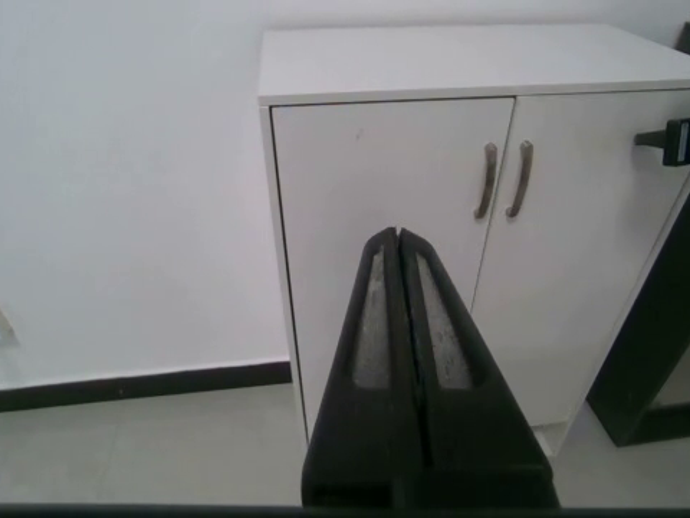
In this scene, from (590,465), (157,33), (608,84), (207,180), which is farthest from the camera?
(590,465)

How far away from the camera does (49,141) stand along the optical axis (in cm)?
69.3

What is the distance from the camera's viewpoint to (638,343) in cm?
82.9

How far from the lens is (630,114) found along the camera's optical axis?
1.566 feet

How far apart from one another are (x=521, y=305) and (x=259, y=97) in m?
0.43

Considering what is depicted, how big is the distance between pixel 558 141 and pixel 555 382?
0.44 metres

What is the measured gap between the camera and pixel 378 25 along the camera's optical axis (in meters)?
0.65

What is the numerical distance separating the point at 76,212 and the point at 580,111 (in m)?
0.73

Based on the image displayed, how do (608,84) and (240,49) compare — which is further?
(240,49)

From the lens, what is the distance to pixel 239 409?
3.316 feet

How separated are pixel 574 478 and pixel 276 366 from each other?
2.108 ft

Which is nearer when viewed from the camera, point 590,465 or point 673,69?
point 673,69

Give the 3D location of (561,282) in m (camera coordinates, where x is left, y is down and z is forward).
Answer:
(-0.286, 0.031, 0.615)

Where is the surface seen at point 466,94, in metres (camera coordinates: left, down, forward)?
(-0.113, -0.154, 0.439)

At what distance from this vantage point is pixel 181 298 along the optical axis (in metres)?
0.89

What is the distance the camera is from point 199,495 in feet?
2.90

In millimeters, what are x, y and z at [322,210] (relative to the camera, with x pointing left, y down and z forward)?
(23, -50, 493)

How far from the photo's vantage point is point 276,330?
0.96 m

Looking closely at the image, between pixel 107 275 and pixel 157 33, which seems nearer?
pixel 157 33

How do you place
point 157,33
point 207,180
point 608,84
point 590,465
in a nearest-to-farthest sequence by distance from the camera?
1. point 608,84
2. point 157,33
3. point 207,180
4. point 590,465

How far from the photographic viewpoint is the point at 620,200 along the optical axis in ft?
1.78

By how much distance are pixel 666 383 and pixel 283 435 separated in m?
0.72

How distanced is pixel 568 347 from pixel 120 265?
29.63 inches
